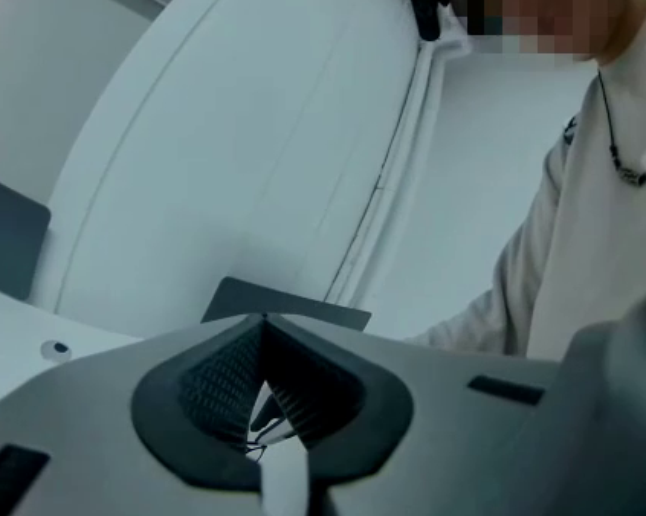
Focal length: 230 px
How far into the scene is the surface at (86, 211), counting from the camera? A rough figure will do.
about 35 centimeters
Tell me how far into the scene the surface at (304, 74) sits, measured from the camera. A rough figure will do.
about 65 centimeters
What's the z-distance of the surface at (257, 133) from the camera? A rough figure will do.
about 61 centimeters
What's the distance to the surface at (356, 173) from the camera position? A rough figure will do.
about 100 centimeters
